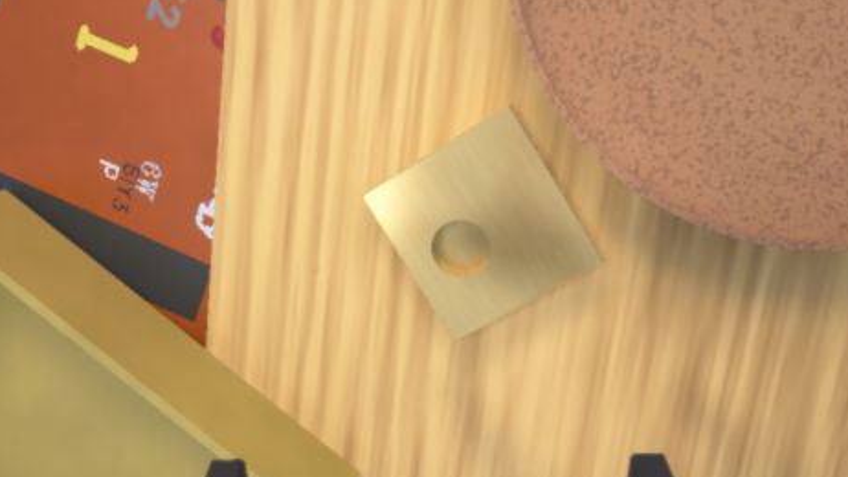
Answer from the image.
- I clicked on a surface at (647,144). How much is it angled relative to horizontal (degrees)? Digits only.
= 20
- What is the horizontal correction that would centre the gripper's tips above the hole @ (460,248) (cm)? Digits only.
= 2.0
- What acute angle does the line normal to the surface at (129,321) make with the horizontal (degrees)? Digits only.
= 0
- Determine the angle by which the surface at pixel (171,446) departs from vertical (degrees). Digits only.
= 90
